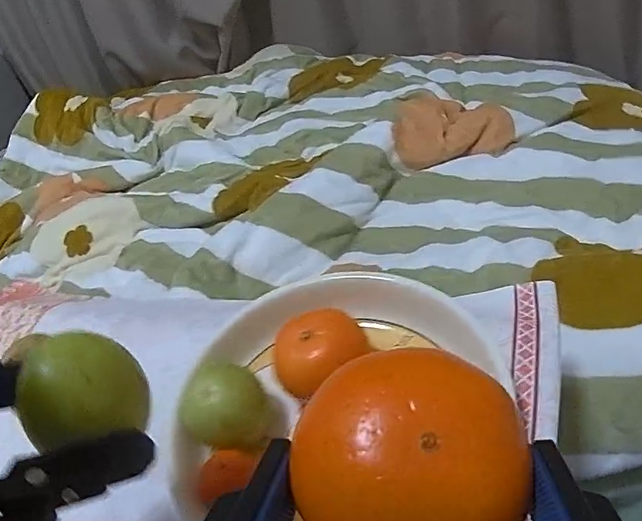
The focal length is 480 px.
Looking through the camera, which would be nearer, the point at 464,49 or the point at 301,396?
the point at 301,396

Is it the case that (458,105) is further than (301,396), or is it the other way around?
(458,105)

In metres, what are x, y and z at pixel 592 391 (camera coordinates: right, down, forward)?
(0.241, 0.113, 0.364)

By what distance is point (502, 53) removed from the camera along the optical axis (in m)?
1.20

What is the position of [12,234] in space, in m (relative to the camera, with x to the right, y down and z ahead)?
(-0.780, -0.095, 1.010)

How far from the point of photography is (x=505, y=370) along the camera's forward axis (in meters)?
0.24

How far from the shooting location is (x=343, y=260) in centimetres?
65.6

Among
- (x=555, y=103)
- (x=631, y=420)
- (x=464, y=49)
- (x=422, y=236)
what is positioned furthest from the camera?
(x=464, y=49)

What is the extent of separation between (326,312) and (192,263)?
424 mm

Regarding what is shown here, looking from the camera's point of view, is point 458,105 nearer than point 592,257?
No

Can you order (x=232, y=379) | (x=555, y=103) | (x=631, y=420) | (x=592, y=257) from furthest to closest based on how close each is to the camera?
(x=555, y=103)
(x=592, y=257)
(x=631, y=420)
(x=232, y=379)

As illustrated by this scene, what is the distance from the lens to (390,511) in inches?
3.33

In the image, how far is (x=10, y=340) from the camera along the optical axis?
0.43 m

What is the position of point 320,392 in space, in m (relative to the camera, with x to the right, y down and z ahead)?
(0.000, 0.032, 0.112)

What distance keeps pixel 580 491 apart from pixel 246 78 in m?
1.27

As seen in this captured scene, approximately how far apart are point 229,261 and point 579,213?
0.50 metres

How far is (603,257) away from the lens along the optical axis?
0.44m

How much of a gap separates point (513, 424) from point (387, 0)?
1.35 m

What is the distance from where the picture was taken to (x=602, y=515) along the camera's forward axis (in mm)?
70

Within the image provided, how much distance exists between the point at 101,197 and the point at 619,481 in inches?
38.73

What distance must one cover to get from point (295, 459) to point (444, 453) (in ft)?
0.12

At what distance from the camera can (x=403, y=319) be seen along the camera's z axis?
0.31 metres

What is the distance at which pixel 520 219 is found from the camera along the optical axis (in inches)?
24.72
